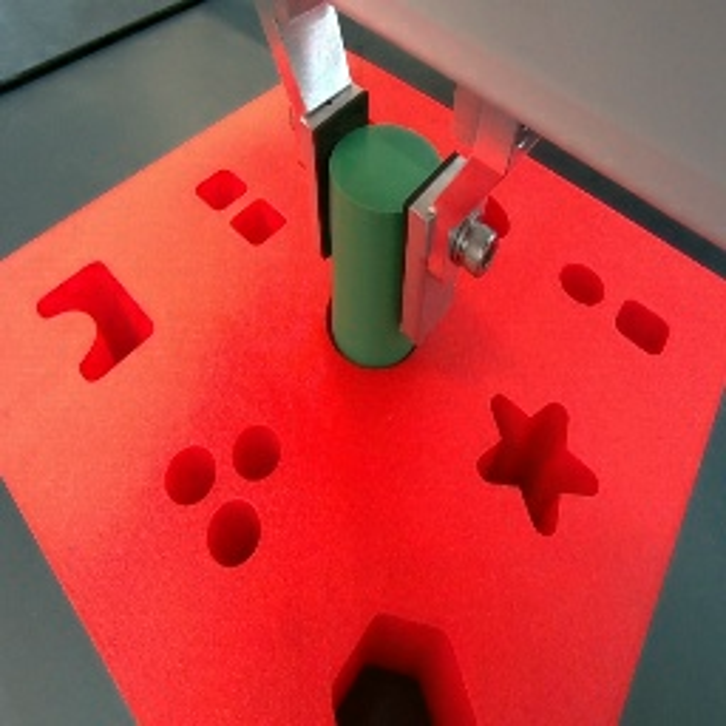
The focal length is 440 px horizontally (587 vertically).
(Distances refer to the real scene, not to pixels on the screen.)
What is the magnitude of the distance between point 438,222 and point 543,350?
0.239 feet

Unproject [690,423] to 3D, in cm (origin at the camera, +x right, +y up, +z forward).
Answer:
(11.4, -1.6, 14.9)

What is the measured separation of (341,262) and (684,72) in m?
0.090

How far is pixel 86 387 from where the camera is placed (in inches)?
5.70

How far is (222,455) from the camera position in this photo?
0.445 ft

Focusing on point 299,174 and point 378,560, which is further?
point 299,174

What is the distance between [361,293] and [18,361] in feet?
0.385

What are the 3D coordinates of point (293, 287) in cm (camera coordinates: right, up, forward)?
(-2.4, 2.2, 17.0)

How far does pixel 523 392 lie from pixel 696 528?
4.09 inches

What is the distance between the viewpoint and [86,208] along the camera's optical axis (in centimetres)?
18.6

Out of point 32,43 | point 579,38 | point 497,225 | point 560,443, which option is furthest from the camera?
point 32,43

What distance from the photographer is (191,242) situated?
0.586 feet

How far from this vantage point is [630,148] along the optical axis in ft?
0.219

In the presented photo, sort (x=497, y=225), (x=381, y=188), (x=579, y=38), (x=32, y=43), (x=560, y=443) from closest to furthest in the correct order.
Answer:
(x=579, y=38) < (x=381, y=188) < (x=560, y=443) < (x=497, y=225) < (x=32, y=43)

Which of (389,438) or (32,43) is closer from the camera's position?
(389,438)

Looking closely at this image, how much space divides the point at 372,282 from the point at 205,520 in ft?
0.232

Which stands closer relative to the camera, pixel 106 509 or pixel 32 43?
pixel 106 509

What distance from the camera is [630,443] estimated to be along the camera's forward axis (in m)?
0.144

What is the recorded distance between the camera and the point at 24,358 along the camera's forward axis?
149mm

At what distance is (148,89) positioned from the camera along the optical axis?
1.049 feet

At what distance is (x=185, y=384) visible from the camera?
0.147 meters

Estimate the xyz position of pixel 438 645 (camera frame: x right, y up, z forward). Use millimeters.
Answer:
(23, -58, 120)

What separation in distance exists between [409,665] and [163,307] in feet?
0.410
